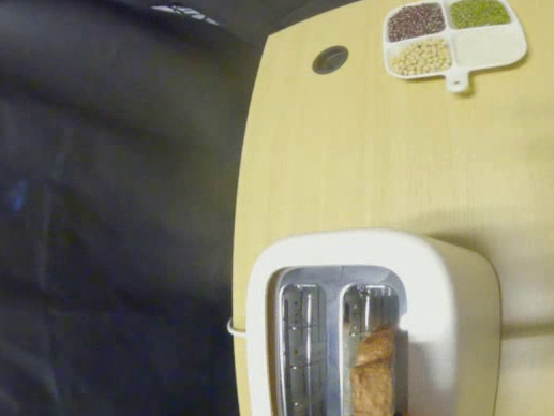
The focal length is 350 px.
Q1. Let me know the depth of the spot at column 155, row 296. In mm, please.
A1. Somewhere near 600 mm.

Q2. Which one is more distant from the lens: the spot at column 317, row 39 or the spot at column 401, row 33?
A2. Looks like the spot at column 317, row 39.

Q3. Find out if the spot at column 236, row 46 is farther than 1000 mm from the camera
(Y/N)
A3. N.

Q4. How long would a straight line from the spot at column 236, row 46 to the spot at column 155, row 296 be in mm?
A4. Estimated: 535 mm.

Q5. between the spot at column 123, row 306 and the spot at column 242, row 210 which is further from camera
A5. It's the spot at column 123, row 306.

